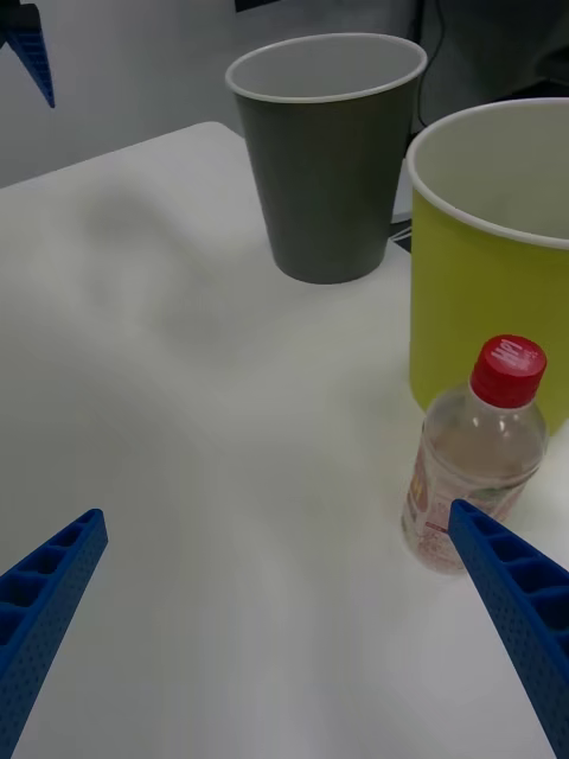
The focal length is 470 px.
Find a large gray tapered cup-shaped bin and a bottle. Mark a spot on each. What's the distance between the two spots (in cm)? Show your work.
Large gray tapered cup-shaped bin: at (326, 140), depth ≈ 44.8 cm
Bottle: at (486, 441), depth ≈ 24.1 cm
Difference in the image plane ≈ 27.2 cm
Depth difference = 44.8 − 24.1 = 20.7 cm
Distance = √(difference in the image plane² + depth difference²) = √(27.2² + 20.7²) = 34.2 cm
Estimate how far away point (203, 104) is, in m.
1.795
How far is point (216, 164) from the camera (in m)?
0.876
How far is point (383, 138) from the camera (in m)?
0.460
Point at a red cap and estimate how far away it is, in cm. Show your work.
Position in the image: (503, 370)
Edges: (494, 406), (521, 337)
Size in pixels = √((521 − 494)² + (406 − 337)²) = 74 px
Actual size ≈ 3.6 cm
Depth = focal length × actual size / size in pixels = 470 × 3.6 / 74 = 22.9 cm
